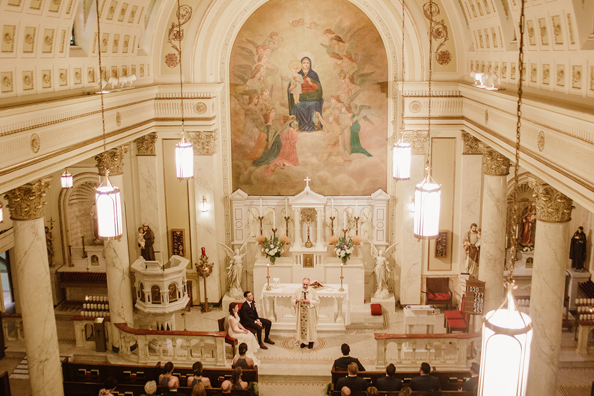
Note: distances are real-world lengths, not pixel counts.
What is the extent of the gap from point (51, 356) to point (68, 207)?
9.64m

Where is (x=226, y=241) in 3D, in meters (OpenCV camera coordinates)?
(-2.42, 1.48, 19.07)

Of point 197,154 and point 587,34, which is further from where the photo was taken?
point 197,154

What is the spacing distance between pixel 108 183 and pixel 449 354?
32.5 ft

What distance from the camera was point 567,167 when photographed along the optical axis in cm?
918

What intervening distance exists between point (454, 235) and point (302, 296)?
545 cm

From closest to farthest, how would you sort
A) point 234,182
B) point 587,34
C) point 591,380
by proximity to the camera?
point 587,34 < point 591,380 < point 234,182

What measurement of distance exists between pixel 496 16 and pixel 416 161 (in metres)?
5.72

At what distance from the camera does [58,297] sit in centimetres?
1962

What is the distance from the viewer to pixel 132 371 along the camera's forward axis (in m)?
12.7

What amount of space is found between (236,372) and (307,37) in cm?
1105

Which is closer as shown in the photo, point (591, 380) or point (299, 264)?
point (591, 380)

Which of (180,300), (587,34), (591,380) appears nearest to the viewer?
(587,34)

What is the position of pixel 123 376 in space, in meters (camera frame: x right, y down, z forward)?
(-3.89, 4.00, 12.68)

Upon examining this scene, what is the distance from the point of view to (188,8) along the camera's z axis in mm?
16480

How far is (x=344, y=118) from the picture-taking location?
1863 cm

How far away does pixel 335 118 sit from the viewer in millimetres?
18685

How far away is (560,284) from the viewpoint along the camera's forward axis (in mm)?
10535

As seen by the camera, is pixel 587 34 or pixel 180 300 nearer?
pixel 587 34

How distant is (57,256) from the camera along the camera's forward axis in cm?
1988

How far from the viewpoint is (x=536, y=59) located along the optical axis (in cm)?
1059

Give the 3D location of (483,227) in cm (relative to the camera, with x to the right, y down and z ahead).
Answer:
(495, 79, 1465)

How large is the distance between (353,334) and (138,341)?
6153 millimetres
